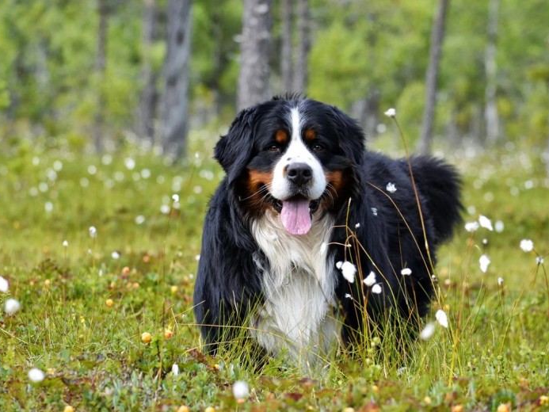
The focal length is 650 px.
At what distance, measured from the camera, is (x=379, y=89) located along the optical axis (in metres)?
33.9

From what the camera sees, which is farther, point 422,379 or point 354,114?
point 354,114

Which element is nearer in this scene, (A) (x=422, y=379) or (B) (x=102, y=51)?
(A) (x=422, y=379)

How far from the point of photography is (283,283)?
3688mm

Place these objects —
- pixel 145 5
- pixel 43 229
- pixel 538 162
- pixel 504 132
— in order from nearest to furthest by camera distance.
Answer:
pixel 43 229 → pixel 538 162 → pixel 145 5 → pixel 504 132

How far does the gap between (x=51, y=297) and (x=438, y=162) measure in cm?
330

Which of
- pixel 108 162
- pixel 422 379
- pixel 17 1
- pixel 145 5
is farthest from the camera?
pixel 17 1

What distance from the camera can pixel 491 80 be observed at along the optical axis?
32336mm

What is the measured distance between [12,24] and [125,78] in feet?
43.6

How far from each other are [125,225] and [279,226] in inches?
196

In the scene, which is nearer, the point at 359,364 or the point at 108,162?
the point at 359,364

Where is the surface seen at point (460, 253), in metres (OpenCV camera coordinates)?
(2.33, 0.60, 8.17)

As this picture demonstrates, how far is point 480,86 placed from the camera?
4026 cm

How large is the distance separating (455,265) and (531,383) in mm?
4638

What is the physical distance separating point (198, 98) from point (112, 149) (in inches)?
738

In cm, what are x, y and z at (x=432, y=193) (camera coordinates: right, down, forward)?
(129, -10, 532)

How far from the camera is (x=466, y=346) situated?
3.37m

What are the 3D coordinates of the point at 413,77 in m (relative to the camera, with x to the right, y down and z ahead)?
(7.97, -7.40, 37.56)

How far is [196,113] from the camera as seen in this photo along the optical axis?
1748 inches

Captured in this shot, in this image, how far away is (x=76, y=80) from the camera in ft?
66.7

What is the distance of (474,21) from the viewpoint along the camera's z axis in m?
34.0

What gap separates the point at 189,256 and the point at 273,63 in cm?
3069

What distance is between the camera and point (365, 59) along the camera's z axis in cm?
2489
